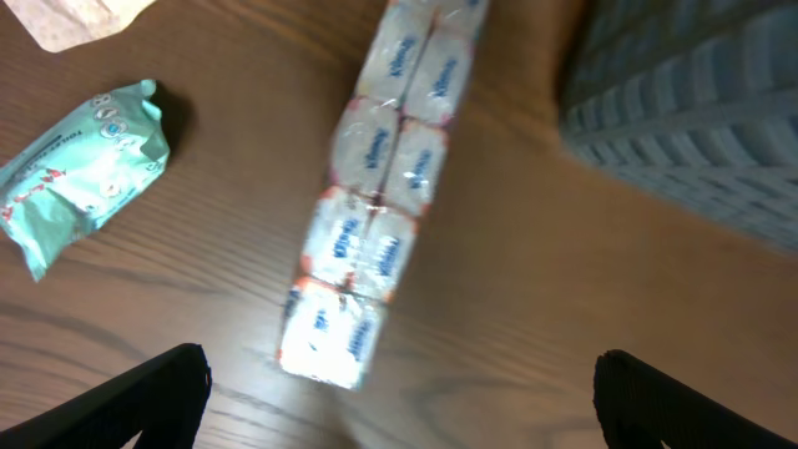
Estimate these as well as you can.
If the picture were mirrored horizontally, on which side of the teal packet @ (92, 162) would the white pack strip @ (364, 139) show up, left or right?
left
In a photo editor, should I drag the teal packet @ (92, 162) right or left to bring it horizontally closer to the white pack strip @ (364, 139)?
right
